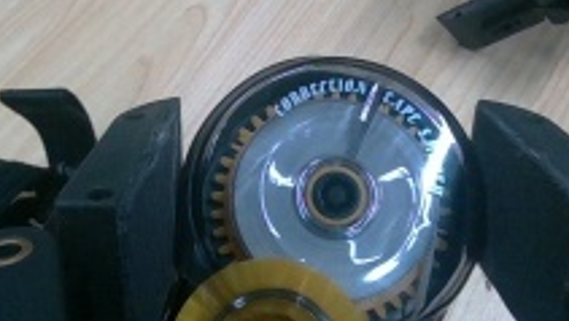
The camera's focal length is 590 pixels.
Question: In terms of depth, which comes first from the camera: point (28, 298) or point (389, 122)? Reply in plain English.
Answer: Between point (28, 298) and point (389, 122), the one closer to the camera is point (28, 298).

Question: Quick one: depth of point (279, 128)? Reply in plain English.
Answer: Measured from the camera, point (279, 128) is 0.095 m away.

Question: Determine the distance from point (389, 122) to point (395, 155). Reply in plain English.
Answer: The actual distance between point (389, 122) and point (395, 155) is close to 0.005 m.

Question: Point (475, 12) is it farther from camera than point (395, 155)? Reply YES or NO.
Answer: YES.

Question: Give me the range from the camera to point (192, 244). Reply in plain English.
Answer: In this image, the depth of point (192, 244) is roughly 0.094 m.

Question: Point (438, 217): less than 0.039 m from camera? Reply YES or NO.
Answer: NO.

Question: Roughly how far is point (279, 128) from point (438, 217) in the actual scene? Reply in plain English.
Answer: distance from point (279, 128) to point (438, 217) is roughly 0.029 m

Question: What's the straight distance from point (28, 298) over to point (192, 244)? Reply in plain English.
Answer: Between point (28, 298) and point (192, 244), the distance is 0.035 m.

